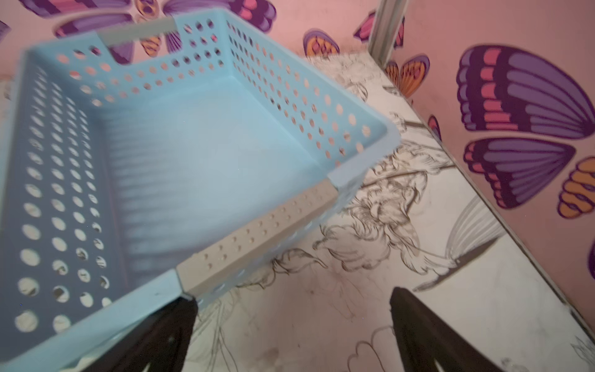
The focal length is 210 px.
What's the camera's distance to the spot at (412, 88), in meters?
roughly 0.355 meters

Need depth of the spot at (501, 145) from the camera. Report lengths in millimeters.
roughly 231 millimeters

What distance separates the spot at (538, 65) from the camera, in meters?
roughly 0.194 meters

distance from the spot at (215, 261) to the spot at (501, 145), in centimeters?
roughly 30.9 centimeters

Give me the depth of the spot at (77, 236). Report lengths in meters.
roughly 0.140 meters

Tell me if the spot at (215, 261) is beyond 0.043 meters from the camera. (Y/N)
Y

